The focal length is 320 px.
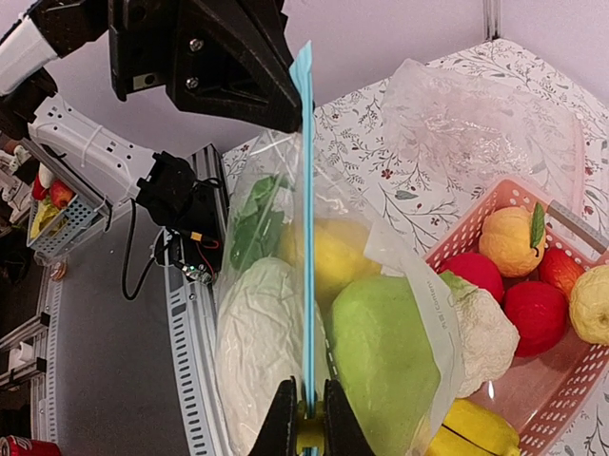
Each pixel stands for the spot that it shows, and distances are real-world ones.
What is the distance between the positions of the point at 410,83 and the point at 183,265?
461mm

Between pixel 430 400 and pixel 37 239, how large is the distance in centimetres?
84.1

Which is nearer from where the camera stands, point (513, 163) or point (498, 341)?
point (498, 341)

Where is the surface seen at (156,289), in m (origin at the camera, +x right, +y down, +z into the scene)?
(-0.249, 0.105, 0.496)

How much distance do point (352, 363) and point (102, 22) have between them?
0.888 feet

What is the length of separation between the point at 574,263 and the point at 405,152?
29.6cm

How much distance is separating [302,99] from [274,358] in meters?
0.097

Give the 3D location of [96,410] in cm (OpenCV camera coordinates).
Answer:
(-34.9, 30.8, 40.2)

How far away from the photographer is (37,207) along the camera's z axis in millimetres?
667

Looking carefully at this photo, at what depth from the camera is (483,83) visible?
0.507 metres

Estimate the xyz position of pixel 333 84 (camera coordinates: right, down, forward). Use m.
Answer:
(0.058, -0.300, 0.638)

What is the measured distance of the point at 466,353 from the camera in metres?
0.213

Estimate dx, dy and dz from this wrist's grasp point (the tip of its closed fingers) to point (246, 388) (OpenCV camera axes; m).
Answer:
(-0.023, 0.008, 0.017)

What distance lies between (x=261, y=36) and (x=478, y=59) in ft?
2.090

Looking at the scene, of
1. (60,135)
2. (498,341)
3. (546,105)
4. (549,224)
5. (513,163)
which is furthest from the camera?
(546,105)

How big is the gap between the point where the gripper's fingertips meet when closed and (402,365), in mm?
39

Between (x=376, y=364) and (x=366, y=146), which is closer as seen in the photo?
(x=376, y=364)

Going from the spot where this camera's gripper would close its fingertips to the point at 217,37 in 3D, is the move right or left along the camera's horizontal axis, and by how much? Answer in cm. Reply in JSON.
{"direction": "left", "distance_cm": 3.8}

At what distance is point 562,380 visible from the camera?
241mm

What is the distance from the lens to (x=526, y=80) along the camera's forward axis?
480 mm

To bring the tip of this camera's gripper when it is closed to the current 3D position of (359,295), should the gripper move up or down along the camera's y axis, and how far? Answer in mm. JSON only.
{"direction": "up", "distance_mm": 24}

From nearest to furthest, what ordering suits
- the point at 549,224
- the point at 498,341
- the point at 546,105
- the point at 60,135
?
the point at 498,341 → the point at 549,224 → the point at 60,135 → the point at 546,105

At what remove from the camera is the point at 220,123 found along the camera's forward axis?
2.110 feet

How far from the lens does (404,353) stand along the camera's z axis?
11.3 cm

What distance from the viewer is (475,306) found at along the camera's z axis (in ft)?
0.729

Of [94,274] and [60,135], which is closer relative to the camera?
[60,135]

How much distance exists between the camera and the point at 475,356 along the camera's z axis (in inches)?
8.38
